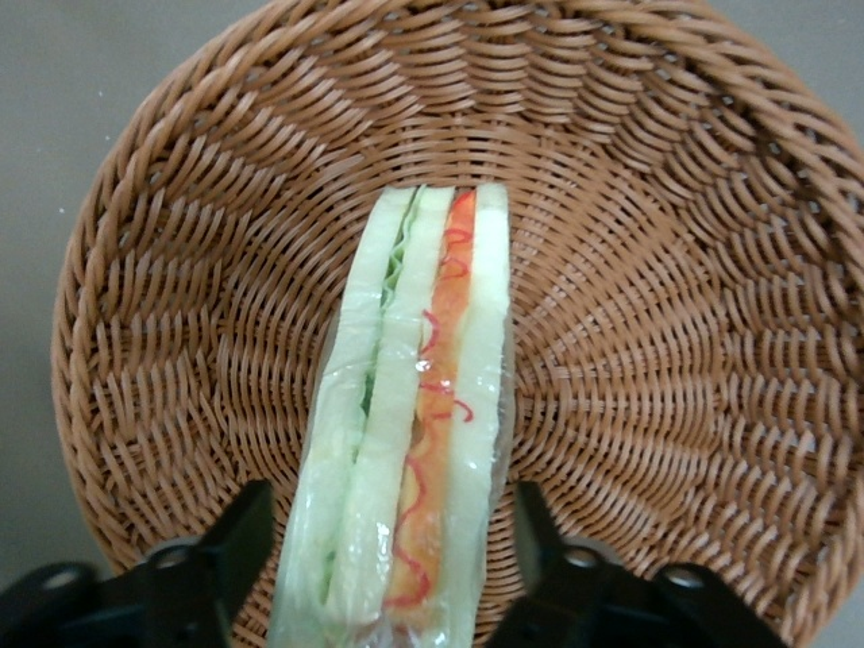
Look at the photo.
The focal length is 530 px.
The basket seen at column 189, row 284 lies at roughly 8.3 inches from the camera.
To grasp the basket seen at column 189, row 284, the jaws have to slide left.
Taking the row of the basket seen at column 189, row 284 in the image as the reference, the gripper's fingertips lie below it.
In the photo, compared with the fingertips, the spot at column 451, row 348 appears higher.
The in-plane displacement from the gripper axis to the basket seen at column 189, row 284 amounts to 3.4 inches left and 2.5 inches up.
